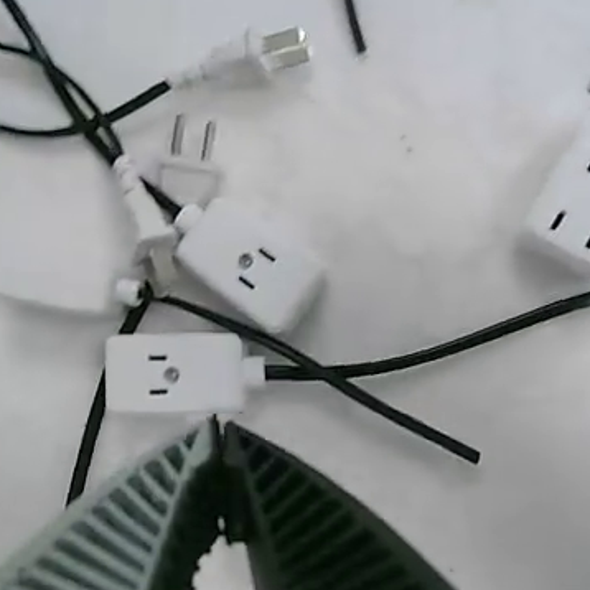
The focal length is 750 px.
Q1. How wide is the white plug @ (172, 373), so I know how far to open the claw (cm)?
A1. 2.7

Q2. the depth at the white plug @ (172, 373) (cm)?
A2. 24.8

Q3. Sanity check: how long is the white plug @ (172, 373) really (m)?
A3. 0.053

